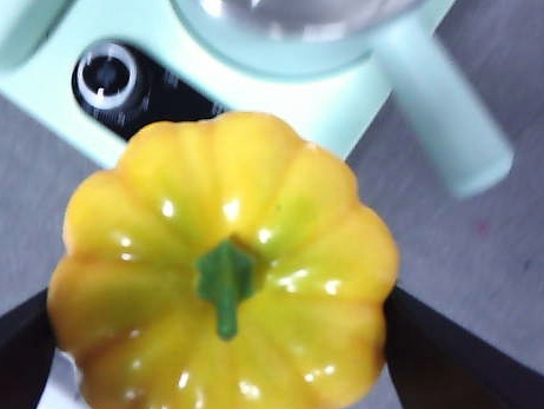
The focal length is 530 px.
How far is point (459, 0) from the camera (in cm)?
36.1
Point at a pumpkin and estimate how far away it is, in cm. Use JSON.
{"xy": [223, 285], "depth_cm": 10.0}
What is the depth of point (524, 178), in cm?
35.6
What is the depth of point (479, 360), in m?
0.086
